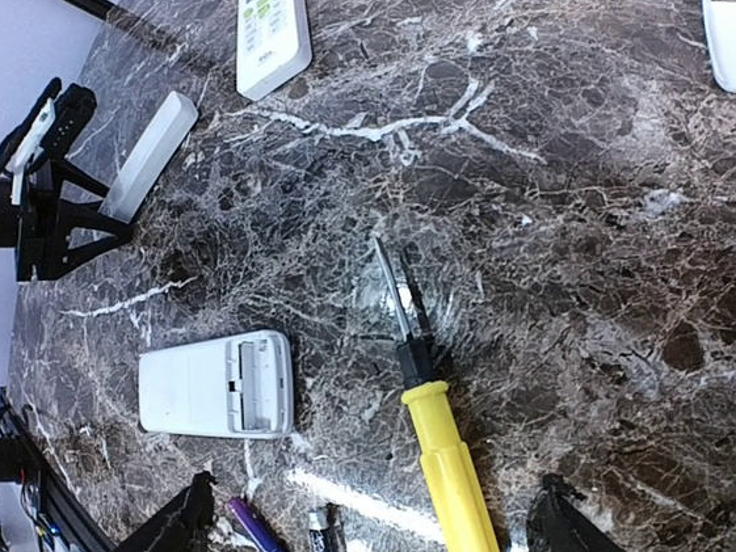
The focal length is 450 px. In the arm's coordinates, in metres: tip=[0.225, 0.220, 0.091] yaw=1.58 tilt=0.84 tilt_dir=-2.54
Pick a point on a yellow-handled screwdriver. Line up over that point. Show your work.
Yellow-handled screwdriver: at (446, 456)
Spot straight below the gripper: (480, 462)
Error right in the image: about -0.009 m
Error up in the image: about 0.003 m
Image right, in the arm's axes = (cos(yaw), sin(yaw)) = (cos(1.58), sin(1.58)) = (-0.009, 1.000)
Image up, in the arm's axes = (-sin(yaw), cos(yaw)) = (-1.000, -0.009)
Move = error right * image right + error up * image up = -0.009 * (-0.009, 1.000) + 0.003 * (-1.000, -0.009) = (-0.003, -0.009) m
New position = tip + move = (0.225, 0.220) + (-0.003, -0.009) = (0.222, 0.211) m
Distance to move = sqrt((-0.003)^2 + (-0.009)^2) = 0.009 m
Lined up before the move (within 0.02 m)? 0.009 < 0.02, so yes
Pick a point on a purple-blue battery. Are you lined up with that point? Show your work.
Purple-blue battery: at (253, 523)
Spot straight below the gripper: (480, 462)
Error right in the image: about -0.122 m
Error up in the image: about -0.046 m
Image right, in the arm's axes = (cos(yaw), sin(yaw)) = (cos(1.58), sin(1.58)) = (-0.009, 1.000)
Image up, in the arm's axes = (-sin(yaw), cos(yaw)) = (-1.000, -0.009)
Move = error right * image right + error up * image up = -0.122 * (-0.009, 1.000) + (-0.046) * (-1.000, -0.009) = (0.047, -0.122) m
New position = tip + move = (0.225, 0.220) + (0.047, -0.122) = (0.272, 0.098) m
Distance to move = sqrt(0.047^2 + (-0.122)^2) = 0.131 m
Lined up (within 0.02 m)? 0.131 >= 0.02, so no
